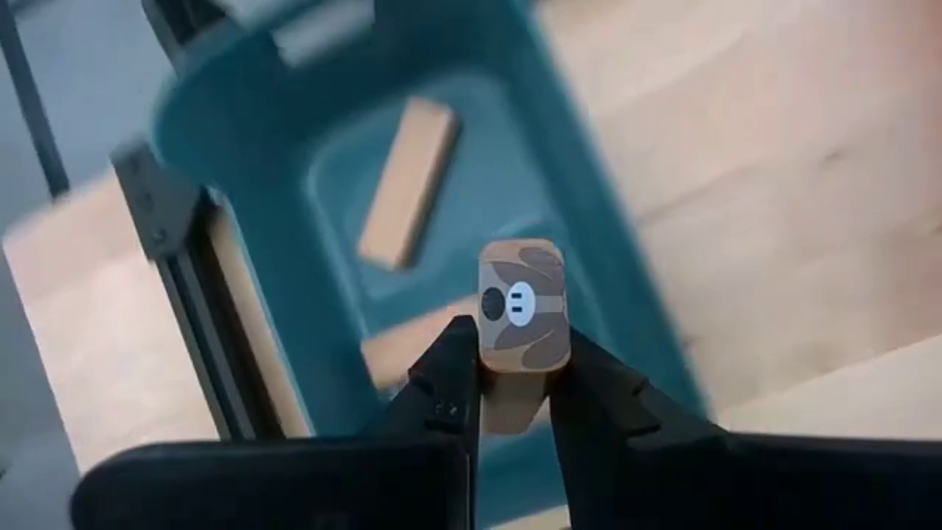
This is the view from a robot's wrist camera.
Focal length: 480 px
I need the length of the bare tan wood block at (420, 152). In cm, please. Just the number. 8.0
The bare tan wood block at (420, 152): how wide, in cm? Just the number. 2.6
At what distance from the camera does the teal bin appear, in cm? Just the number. 21.9
